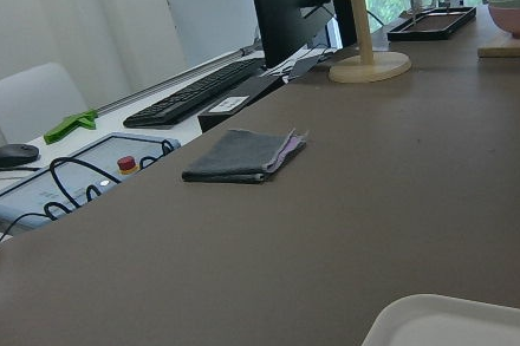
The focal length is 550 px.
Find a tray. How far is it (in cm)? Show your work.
Pixel: (435, 24)
Edge pixels: (393, 28), (468, 21)
Size in pixels = sqrt((468 - 393)^2 + (28 - 21)^2) = 75 px
True size: about 16.1 cm
Distance = focal length * true size / size in pixels = 550 * 16.1 / 75 = 118.1 cm
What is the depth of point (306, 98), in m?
0.896
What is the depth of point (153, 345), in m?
0.411
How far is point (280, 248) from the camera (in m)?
0.502
